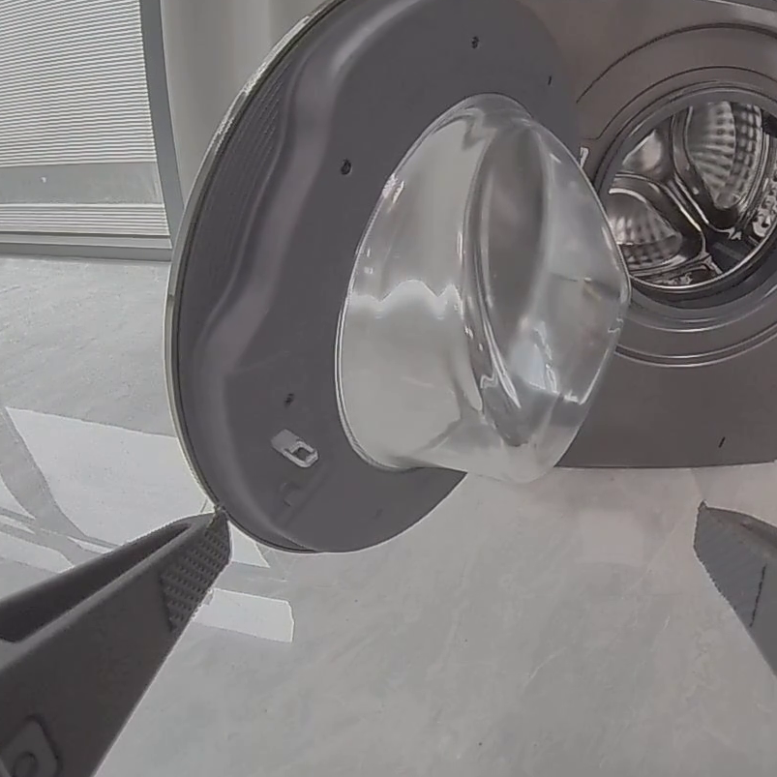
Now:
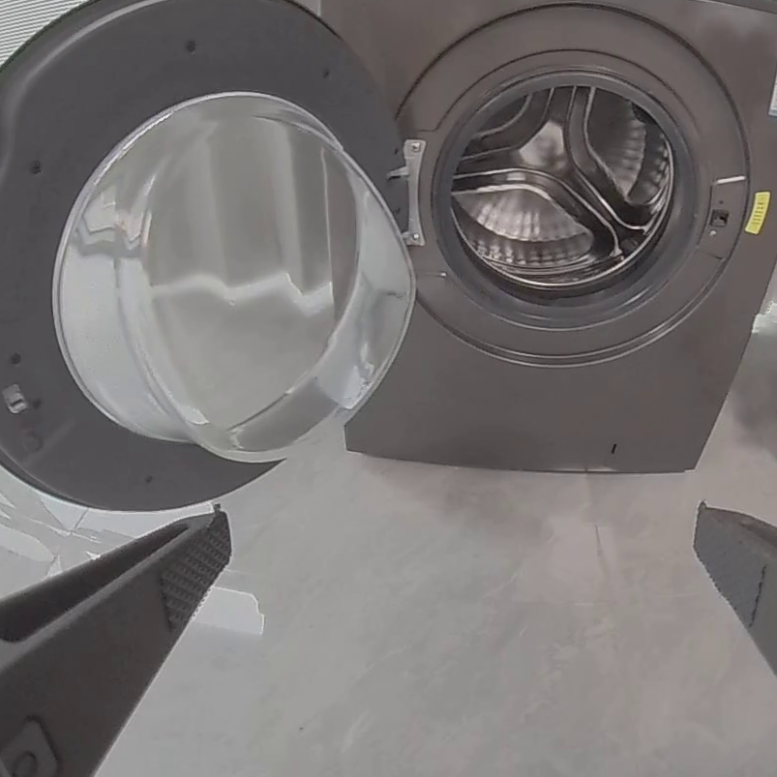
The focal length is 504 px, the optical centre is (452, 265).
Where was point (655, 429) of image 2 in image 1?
[761, 421]
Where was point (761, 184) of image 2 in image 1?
out of view
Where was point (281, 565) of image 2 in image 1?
[420, 581]
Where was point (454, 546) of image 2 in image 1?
[587, 545]
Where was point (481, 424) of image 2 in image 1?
[604, 425]
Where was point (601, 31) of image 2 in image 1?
[754, 51]
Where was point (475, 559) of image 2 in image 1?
[609, 557]
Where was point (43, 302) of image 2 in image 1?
[330, 326]
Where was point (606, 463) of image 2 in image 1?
[711, 457]
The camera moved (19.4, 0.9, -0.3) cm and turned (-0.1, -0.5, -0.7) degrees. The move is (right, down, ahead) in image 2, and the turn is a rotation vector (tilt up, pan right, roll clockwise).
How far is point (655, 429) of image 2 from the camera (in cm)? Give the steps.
Same point in image 1: (761, 421)
Lens distortion: too large to triangulate
Depth ≈ 72.3 cm
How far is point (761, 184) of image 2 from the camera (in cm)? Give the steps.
Same point in image 1: out of view, so can't triangulate
Depth ≈ 54.7 cm
